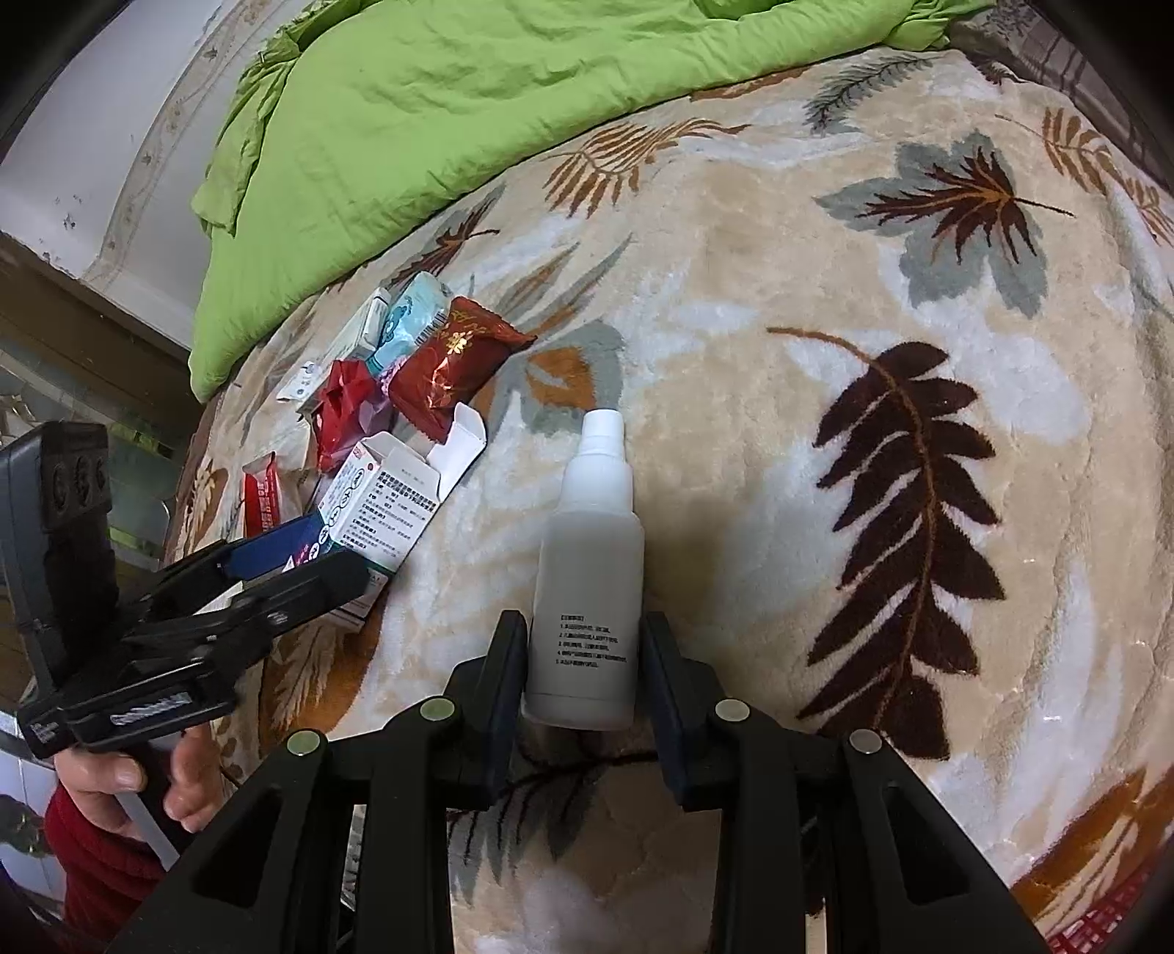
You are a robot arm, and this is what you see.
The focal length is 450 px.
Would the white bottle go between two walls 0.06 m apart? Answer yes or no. yes
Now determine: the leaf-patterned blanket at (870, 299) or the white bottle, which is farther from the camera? leaf-patterned blanket
